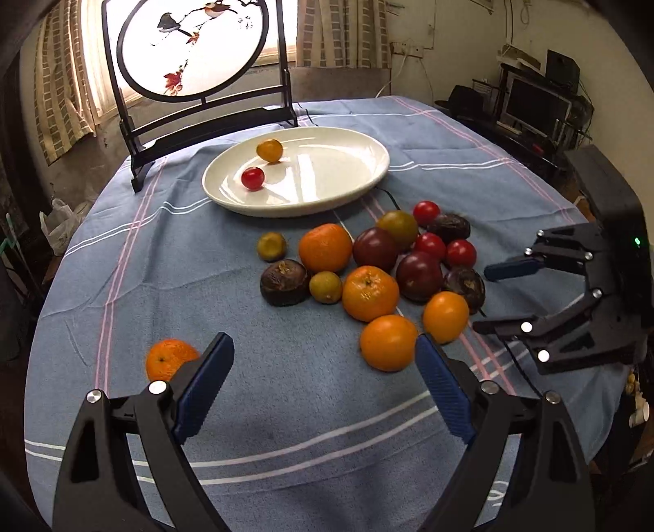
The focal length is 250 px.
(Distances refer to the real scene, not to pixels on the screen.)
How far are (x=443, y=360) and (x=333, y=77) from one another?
128.5 cm

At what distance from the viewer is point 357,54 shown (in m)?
0.77

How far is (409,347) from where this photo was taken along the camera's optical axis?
14.8 centimetres

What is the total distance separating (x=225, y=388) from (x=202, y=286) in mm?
100

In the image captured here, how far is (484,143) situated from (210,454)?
66.8 cm

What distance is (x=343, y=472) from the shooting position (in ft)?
0.37

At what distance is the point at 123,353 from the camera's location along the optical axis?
16.5 centimetres

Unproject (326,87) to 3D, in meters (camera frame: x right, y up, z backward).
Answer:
(0.016, 0.874, -0.987)

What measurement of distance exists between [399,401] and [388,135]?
1.574ft

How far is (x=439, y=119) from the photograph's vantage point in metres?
0.53

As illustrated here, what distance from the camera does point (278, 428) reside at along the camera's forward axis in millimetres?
137

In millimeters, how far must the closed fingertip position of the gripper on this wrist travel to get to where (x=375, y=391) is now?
62

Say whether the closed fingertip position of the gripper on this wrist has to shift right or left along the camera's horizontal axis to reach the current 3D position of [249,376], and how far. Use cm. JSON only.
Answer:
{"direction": "left", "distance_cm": 5.3}

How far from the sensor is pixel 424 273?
182 mm

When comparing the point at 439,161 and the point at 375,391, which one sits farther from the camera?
the point at 439,161

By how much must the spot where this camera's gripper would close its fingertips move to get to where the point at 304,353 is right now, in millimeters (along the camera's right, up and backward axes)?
(-13, -26, -44)

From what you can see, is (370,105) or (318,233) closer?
(318,233)

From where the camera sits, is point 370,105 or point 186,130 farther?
point 370,105

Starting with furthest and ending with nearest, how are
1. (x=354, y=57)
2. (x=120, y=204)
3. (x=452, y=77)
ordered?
(x=452, y=77) → (x=354, y=57) → (x=120, y=204)

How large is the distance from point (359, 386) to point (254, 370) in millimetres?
75

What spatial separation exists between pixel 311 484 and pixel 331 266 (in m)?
0.16

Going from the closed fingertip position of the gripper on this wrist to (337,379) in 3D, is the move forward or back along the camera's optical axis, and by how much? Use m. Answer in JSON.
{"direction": "forward", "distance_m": 0.028}

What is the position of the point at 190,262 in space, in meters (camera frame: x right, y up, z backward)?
(-0.138, 0.007, -0.235)

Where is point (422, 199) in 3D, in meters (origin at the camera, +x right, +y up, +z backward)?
(0.124, 0.087, -0.289)

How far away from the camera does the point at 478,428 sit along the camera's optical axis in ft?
0.17

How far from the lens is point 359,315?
0.18m

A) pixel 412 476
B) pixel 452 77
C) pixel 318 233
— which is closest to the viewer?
pixel 412 476
